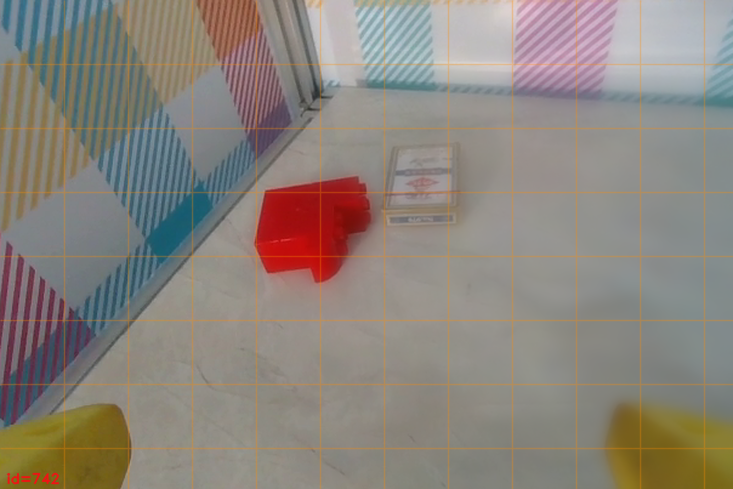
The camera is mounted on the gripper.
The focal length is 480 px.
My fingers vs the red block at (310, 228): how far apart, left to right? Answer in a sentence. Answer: Lining my fingers up with the red block at (310, 228) takes a sideways move of 3.8 centimetres left.
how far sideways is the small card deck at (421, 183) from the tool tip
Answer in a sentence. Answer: The left-right offset of the small card deck at (421, 183) with respect to the end effector is 4.6 centimetres right.
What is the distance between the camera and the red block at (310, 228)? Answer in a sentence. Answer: The red block at (310, 228) is at a depth of 33.9 centimetres.
